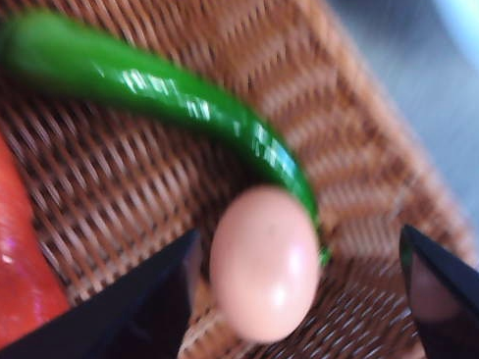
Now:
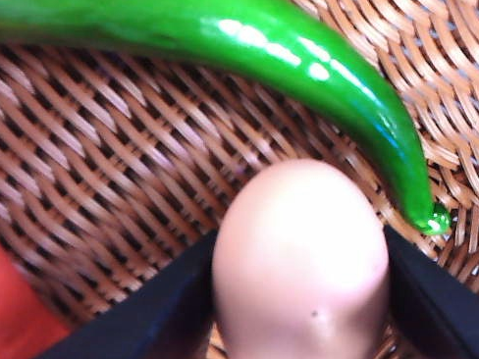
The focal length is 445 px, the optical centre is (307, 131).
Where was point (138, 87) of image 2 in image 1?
[147, 145]
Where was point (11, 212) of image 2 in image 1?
[39, 212]
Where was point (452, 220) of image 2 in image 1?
[330, 268]
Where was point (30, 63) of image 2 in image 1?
[83, 117]
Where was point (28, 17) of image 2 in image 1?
[119, 88]
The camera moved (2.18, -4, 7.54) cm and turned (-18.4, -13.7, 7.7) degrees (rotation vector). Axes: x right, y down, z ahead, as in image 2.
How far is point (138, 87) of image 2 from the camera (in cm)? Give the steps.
Same point in image 1: (147, 145)
Lens distortion: small
Corrected for the turn = (147, 145) rotated by (18.4, 13.7, -7.7) degrees = (250, 16)
Parallax in x = 250 − 138 = 112 px
Pixels from centre = 250 − 307 = -57 px
Depth = (focal length × move right − pixels from centre × move ahead) / parallax = (445 × 2.18 − (-57) × 7.54) / 112 = (970.1 − (-429.78)) / 112 = 1399.88 / 112 = 12.5 cm
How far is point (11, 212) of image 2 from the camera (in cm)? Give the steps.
Same point in image 1: (39, 212)
Lens distortion: small
Corrected for the turn = (39, 212) rotated by (18.4, 13.7, -7.7) degrees = (173, 91)
Parallax in x = 173 − 11 = 162 px
Pixels from centre = 173 − 307 = -134 px
Depth = (focal length × move right − pixels from centre × move ahead) / parallax = (445 × 2.18 − (-134) × 7.54) / 162 = (970.1 − (-1010.36)) / 162 = 1980.46 / 162 = 12.2 cm
